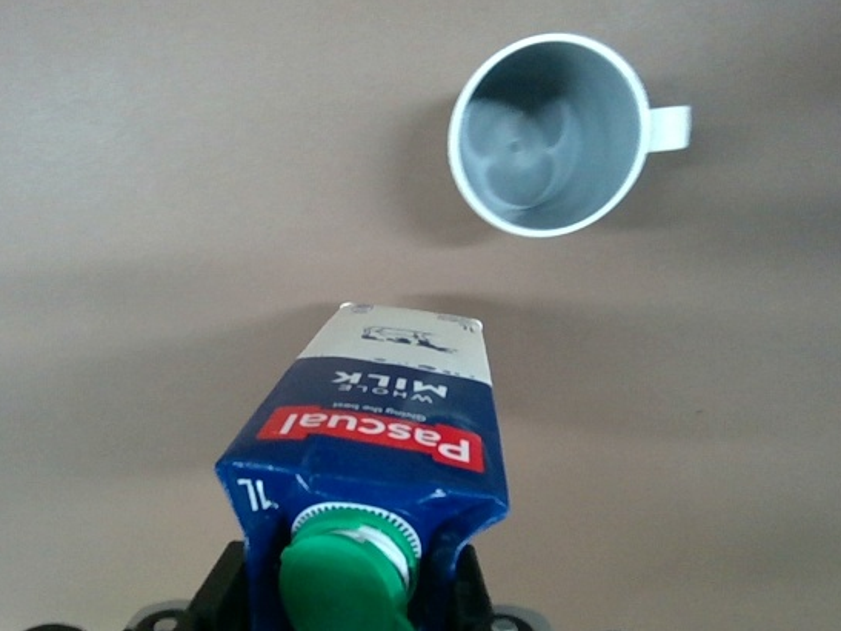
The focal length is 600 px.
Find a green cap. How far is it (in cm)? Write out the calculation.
Position in the image: (349, 562)
Opposite edges: (280, 593), (409, 596)
Apparent size = √((409 − 280)² + (596 − 593)²) = 129 px
Real size ≈ 3.0 cm
Depth = focal length × real size / apparent size = 600 × 3.0 / 129 = 14.0 cm
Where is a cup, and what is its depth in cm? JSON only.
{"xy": [555, 128], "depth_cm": 33.5}
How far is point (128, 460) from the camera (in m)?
0.425
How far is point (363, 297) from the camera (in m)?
0.375
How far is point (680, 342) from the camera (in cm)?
37.1
